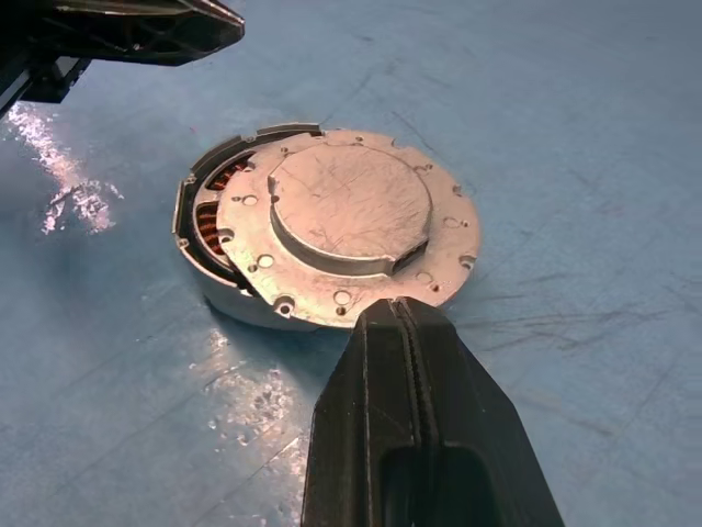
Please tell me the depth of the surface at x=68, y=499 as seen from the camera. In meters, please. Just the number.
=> 0.139
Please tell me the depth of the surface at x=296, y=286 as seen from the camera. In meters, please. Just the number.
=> 0.140
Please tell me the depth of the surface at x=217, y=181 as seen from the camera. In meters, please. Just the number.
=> 0.181
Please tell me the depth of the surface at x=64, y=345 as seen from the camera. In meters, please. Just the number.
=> 0.172
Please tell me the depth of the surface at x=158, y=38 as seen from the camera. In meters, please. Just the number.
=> 0.157
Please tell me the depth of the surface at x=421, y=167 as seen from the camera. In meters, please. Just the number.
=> 0.169
